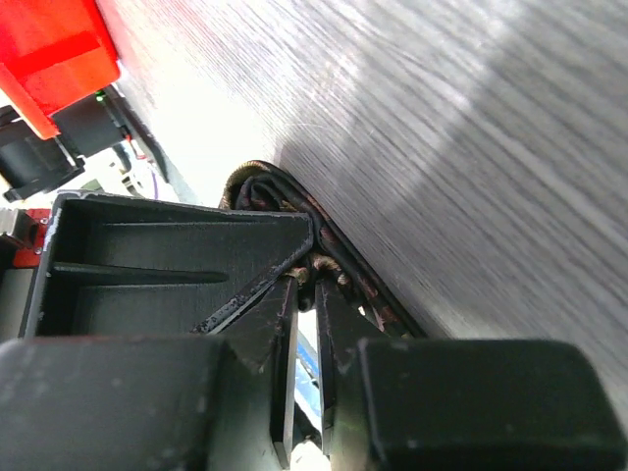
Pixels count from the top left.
Quick sanity check: the point at (195,215) more than 0.2 metres out from the camera?
A: No
B: Yes
A
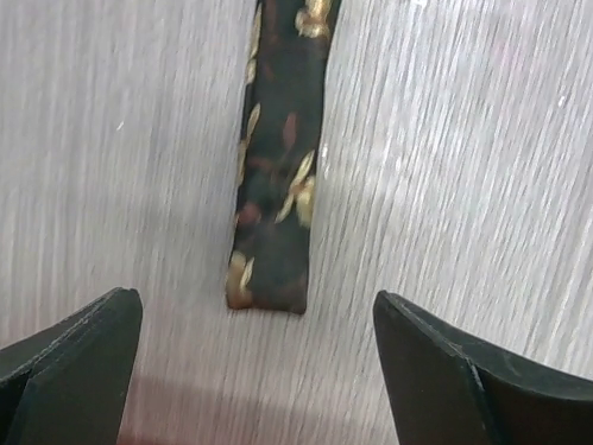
Quick sanity check: the point at (11,172) more than 0.09 metres out from the camera?
A: Yes
B: No
A
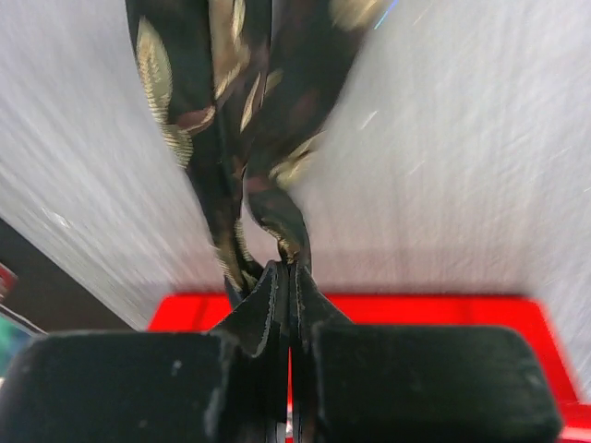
Quick sanity check: the point at (298,93) more than 0.3 metres out from the camera?
A: Yes
B: No
B
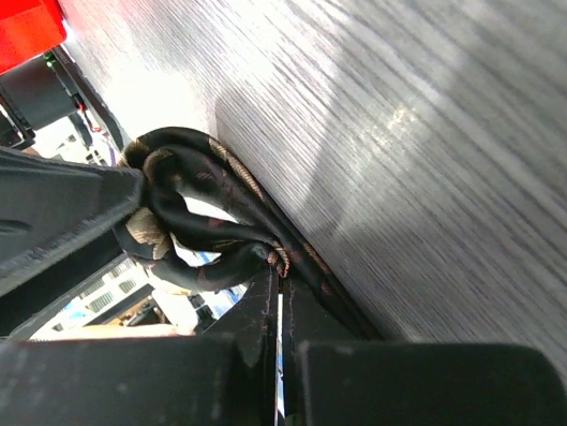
Quick sanity check: the point at (164,104) more than 0.4 metres out from the camera?
A: No
B: Yes
A
